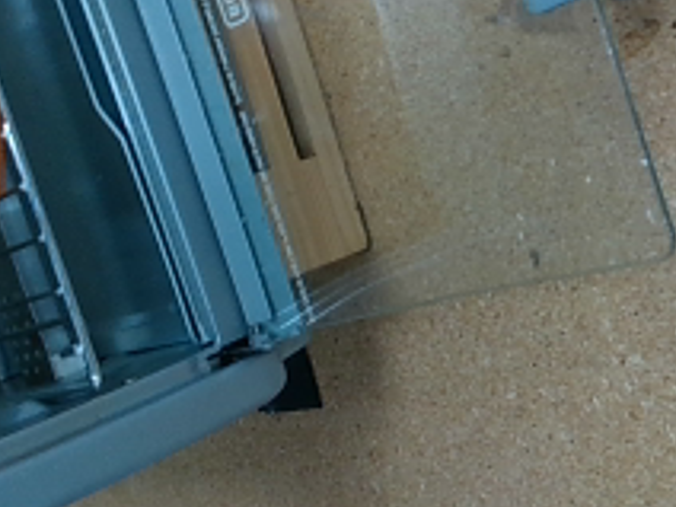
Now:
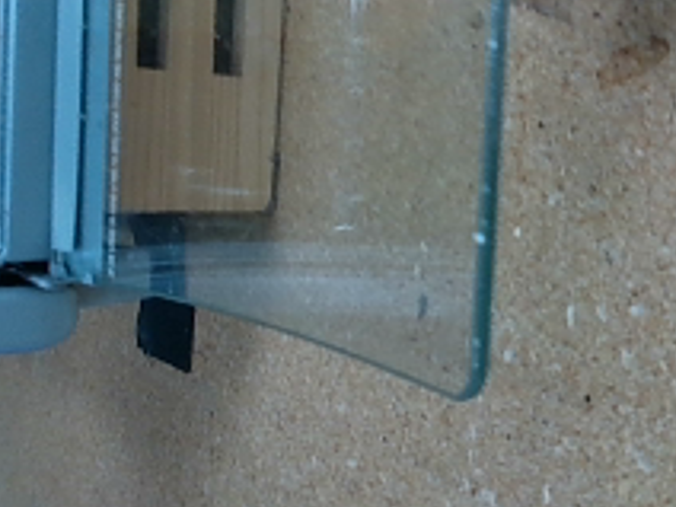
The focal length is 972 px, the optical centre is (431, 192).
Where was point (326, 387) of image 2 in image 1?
[466, 353]
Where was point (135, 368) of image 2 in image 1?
[259, 431]
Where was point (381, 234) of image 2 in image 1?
[476, 224]
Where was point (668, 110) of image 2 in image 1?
[673, 61]
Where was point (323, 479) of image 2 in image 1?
[489, 419]
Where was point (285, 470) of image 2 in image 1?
[450, 431]
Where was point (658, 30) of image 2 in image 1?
[647, 15]
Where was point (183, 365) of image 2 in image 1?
[313, 403]
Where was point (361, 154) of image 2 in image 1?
[437, 176]
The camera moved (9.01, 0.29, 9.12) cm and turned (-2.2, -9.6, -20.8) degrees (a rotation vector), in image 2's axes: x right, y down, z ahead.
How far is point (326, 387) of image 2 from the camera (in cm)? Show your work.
In image 1: (466, 353)
Lens distortion: small
Corrected for the turn = (466, 353) rotated by (2.2, 9.6, 20.8) degrees = (573, 349)
Parallax in x = 573 - 326 = 247 px
Pixels from centre = 573 - 431 = 142 px
Depth = (focal length · move right - pixels from centre · move ahead) / parallax = (972 · 9.01 - 142 · 9.12) / 247 = (8757.72 - 1295.04) / 247 = 7462.68 / 247 = 30.2 cm
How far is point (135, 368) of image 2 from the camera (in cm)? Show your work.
In image 1: (259, 431)
Lens distortion: small
Corrected for the turn = (259, 431) rotated by (2.2, 9.6, 20.8) degrees = (356, 342)
Parallax in x = 356 - 135 = 221 px
Pixels from centre = 356 - 431 = -75 px
Depth = (focal length · move right - pixels from centre · move ahead) / parallax = (972 · 9.01 - (-75) · 9.12) / 221 = (8757.72 - (-684)) / 221 = 9441.72 / 221 = 42.7 cm
